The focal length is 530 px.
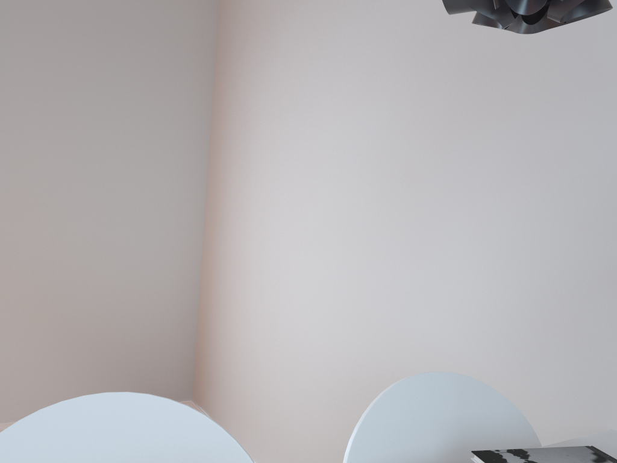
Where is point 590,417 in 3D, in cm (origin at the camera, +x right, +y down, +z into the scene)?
(59, 38, 105)

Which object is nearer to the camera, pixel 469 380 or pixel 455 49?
pixel 469 380

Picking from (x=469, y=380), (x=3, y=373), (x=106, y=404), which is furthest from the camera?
(x=3, y=373)

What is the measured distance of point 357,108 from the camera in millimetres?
1767

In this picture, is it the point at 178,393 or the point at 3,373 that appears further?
the point at 178,393

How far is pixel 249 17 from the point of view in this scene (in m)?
2.55

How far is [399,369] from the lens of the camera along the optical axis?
1531 millimetres

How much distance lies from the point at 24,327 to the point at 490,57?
2300mm

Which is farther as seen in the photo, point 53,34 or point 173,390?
point 173,390

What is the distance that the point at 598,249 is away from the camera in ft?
3.47

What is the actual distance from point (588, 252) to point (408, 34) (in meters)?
0.83

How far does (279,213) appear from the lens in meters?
2.19

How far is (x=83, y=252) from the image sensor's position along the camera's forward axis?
8.61 feet

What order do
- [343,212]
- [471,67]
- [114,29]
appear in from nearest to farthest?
[471,67] → [343,212] → [114,29]

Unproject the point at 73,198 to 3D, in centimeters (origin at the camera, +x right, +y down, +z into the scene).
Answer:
(-106, -13, 259)

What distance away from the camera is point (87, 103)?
2.60 meters

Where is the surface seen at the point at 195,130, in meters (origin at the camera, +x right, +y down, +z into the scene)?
(-0.52, -0.51, 2.88)

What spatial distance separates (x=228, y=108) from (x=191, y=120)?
0.27 meters

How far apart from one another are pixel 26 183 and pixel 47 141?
22 centimetres

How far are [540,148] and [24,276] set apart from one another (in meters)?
2.27

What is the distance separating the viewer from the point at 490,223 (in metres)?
1.28

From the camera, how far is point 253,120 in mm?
2447

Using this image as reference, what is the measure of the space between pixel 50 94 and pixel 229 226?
3.41ft
